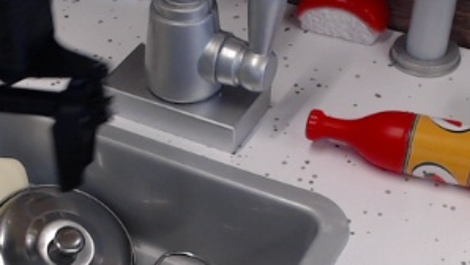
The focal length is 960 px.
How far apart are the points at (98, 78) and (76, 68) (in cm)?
1.1
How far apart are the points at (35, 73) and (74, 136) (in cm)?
3.4
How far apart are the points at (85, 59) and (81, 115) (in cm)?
2.6
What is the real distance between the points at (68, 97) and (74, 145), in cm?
2.3
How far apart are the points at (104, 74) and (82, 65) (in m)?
0.01
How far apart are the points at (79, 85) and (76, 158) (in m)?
0.04
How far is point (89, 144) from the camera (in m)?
0.48
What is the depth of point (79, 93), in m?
0.44
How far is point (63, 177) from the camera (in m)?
0.47
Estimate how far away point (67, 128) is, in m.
0.44
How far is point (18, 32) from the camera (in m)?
0.42
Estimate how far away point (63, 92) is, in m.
0.44
